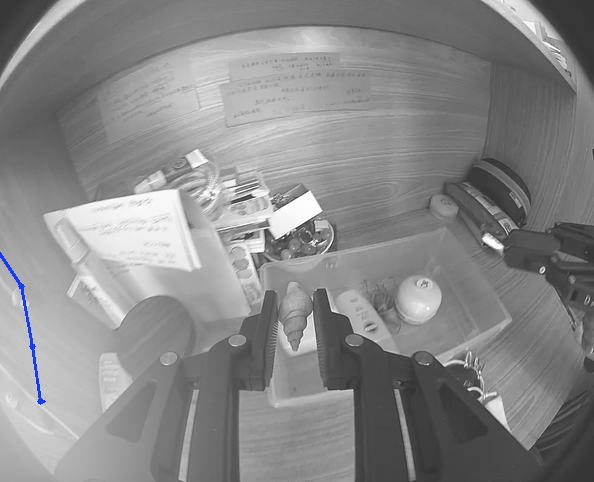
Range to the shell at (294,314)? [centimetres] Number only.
12.0
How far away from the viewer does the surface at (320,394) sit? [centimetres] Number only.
15.4
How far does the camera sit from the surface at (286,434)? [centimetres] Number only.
17.6
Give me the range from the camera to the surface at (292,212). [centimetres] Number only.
28.6
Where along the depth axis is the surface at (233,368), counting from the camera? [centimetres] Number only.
6.6
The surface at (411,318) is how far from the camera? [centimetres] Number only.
23.8
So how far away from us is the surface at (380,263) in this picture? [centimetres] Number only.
27.5
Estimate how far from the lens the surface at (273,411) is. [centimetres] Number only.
19.8
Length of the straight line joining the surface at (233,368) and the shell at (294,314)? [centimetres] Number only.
5.8
